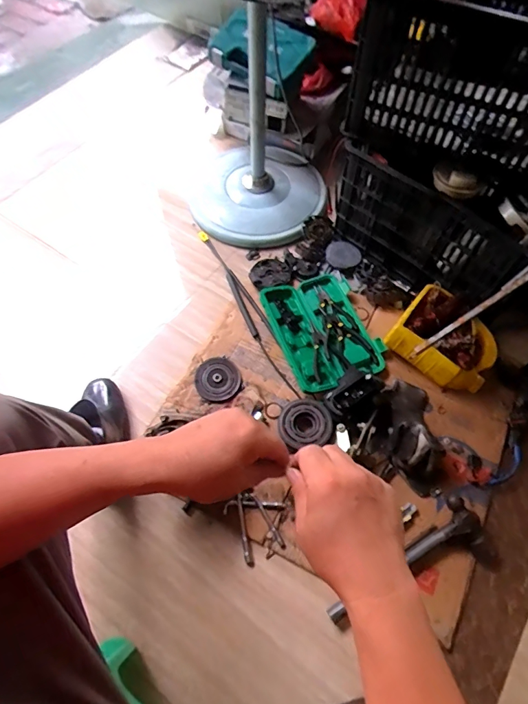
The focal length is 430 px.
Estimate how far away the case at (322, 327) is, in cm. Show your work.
Edge pixels: (277, 286), (327, 391)
Physical size: about 27.7 cm
Apparent size = sqrt((327 - 277)^2 + (391 - 286)^2) = 116 px
Distance = focal length * physical size / apparent size = 430 * 27.7 / 116 = 102.7 cm
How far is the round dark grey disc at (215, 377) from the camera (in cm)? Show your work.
Edge pixels: (193, 380), (243, 380)
Physical size: about 11.1 cm
Apparent size = 243 - 193 = 50 px
Distance = focal length * physical size / apparent size = 430 * 11.1 / 50 = 95.5 cm
